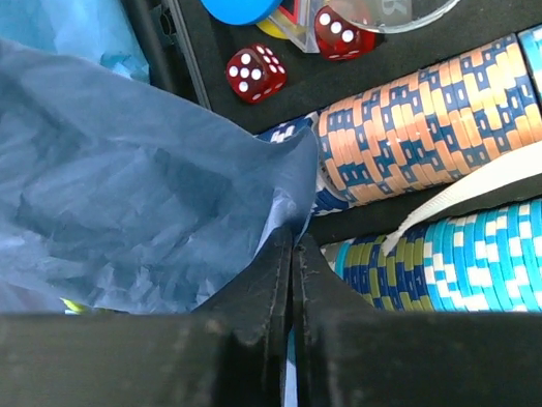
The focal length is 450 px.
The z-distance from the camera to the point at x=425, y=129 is 13.5 centimetres.
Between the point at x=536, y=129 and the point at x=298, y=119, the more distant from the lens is the point at x=298, y=119.
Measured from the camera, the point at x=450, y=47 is 14.2 centimetres away.
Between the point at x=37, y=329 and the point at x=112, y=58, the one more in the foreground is the point at x=37, y=329.
